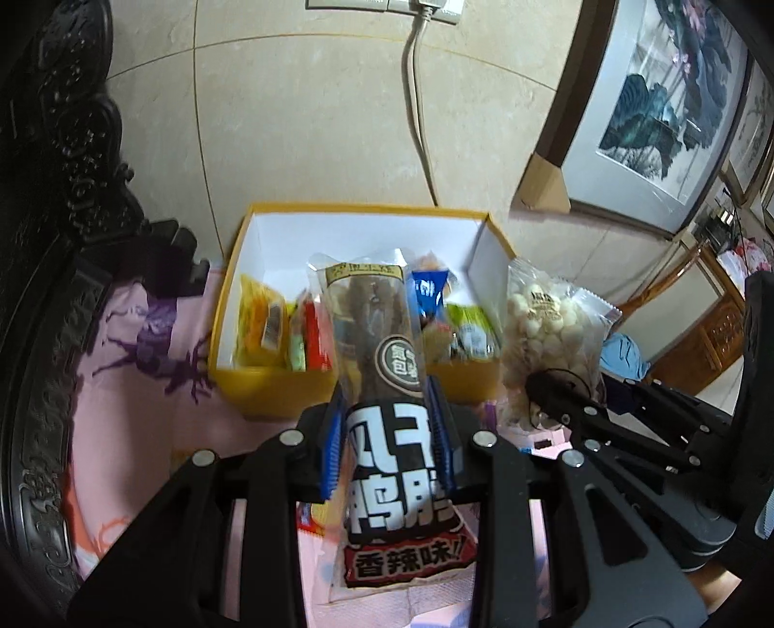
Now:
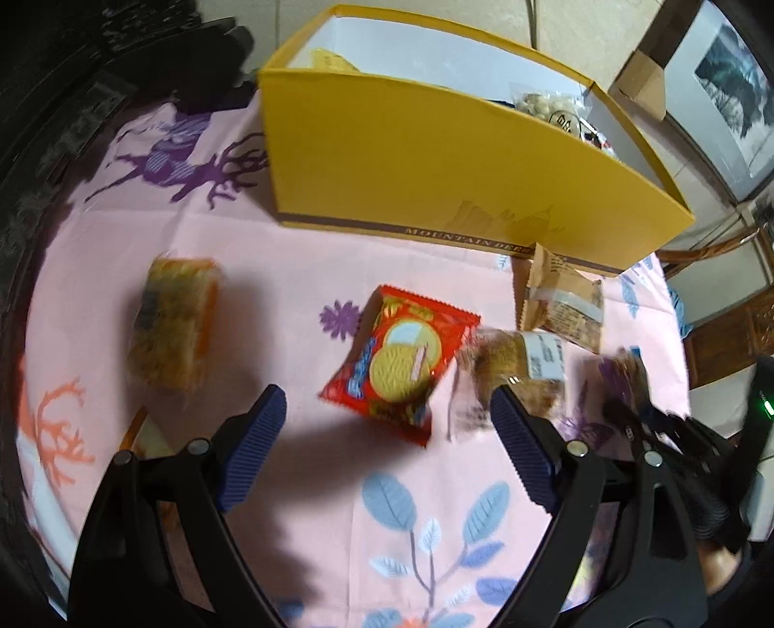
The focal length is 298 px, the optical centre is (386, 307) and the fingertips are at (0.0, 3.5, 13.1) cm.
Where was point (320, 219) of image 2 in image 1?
[273, 417]
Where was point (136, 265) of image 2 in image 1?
[153, 446]
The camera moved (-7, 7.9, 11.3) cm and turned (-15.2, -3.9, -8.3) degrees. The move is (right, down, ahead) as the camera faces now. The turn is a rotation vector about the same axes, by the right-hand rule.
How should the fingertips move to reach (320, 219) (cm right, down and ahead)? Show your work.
Same point in image 1: (273, 417)
Lens distortion: too large to triangulate
Depth by eye ≈ 19.1 cm
Right of the camera ≈ -4.4 cm
Down from the camera ≈ -6.0 cm
From the fingertips = (right, down, depth) - fingertips = (-4.4, -6.0, 19.1) - (0.0, 3.5, 13.1) = (-4.4, -9.5, 6.0) cm
Between the fingers? no
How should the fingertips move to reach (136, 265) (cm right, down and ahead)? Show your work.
Same point in image 1: (153, 446)
Lens distortion: too large to triangulate
Depth by eye ≈ 16.7 cm
Right of the camera ≈ -19.2 cm
Down from the camera ≈ -3.2 cm
From the fingertips = (right, down, depth) - fingertips = (-19.2, -3.2, 16.7) - (0.0, 3.5, 13.1) = (-19.2, -6.7, 3.6) cm
Between the fingers? no
